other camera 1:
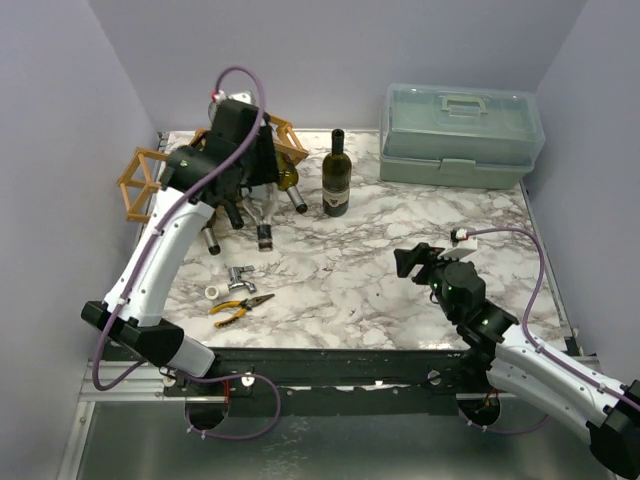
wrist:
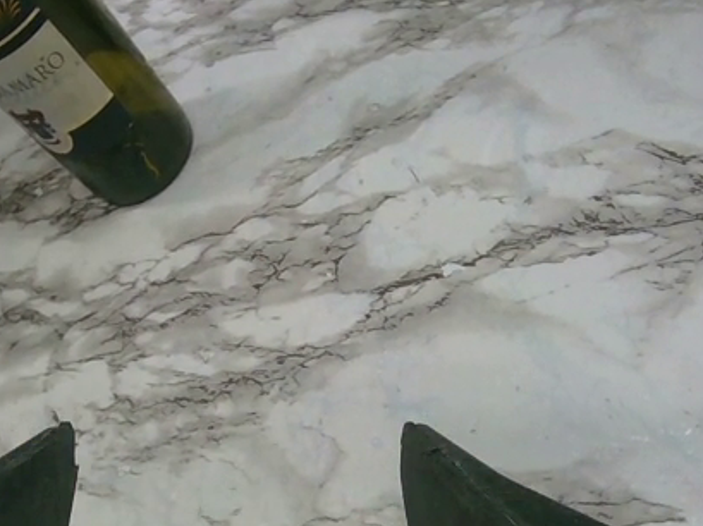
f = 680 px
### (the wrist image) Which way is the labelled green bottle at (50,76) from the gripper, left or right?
left

